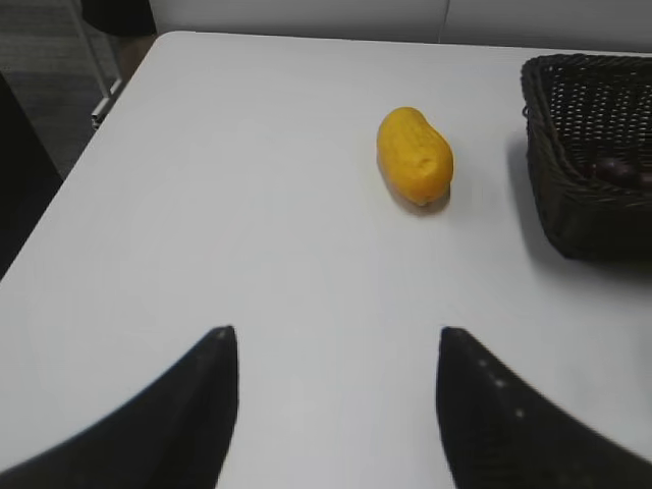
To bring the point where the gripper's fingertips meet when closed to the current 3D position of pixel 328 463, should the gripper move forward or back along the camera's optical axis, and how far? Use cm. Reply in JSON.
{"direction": "forward", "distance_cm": 20.0}

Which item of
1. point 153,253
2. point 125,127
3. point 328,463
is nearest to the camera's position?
point 328,463

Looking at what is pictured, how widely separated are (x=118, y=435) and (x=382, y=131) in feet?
1.419

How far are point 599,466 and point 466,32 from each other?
711mm

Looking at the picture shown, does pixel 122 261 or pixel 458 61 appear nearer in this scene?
pixel 122 261

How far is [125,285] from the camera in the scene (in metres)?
0.410

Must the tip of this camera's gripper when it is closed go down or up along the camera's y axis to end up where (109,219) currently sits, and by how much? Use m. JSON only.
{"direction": "up", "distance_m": 0.039}

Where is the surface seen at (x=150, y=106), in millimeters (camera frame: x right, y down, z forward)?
(-202, -139, 578)

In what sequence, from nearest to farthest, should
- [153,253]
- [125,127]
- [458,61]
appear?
[153,253] → [125,127] → [458,61]

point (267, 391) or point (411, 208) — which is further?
point (411, 208)

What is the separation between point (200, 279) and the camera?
16.31 inches

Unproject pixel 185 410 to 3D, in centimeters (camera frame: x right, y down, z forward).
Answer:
(-2.3, 3.0, 8.3)

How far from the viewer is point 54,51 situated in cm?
208.6

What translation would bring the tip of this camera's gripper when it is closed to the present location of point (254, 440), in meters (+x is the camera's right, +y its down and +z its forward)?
(-0.049, 0.107, 0.209)

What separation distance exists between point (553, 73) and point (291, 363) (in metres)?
0.359

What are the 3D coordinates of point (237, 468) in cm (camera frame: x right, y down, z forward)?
(-5.6, 15.1, 31.8)

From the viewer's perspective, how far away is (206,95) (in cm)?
59.2

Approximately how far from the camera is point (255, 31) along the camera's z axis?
0.709m

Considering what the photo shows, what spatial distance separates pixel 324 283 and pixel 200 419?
32.2cm

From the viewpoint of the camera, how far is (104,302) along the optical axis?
39.9 cm

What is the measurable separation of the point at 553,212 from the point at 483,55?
32.2cm

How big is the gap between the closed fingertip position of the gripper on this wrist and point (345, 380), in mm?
248

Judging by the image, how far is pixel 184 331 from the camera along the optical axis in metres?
0.381

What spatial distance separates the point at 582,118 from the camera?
493 millimetres

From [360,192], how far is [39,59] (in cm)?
207.2

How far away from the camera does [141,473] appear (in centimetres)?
6.4

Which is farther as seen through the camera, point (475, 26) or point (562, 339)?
point (475, 26)
